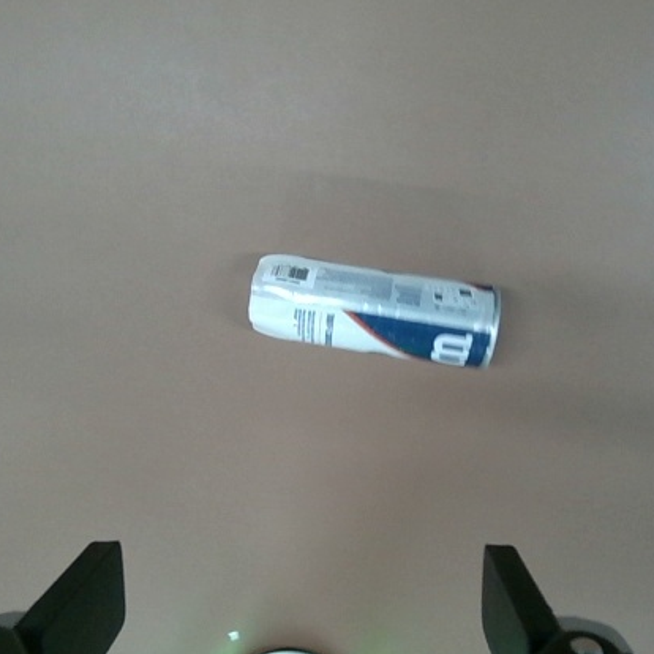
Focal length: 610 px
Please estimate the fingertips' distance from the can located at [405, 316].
36.1 cm
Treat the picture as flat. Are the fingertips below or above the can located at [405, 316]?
below
